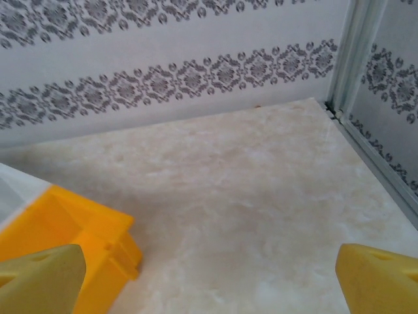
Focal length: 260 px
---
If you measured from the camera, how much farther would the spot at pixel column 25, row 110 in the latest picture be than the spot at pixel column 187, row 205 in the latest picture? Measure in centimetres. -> 10.2
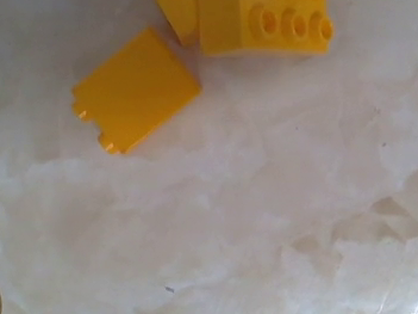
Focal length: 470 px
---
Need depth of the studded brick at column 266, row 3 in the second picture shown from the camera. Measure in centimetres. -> 14.6
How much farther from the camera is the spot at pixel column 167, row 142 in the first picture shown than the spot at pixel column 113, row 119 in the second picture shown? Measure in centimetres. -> 27.7
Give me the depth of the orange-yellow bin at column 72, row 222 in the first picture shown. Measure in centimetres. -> 31.5
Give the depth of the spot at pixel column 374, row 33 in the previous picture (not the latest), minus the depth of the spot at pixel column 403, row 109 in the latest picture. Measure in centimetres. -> 20.5
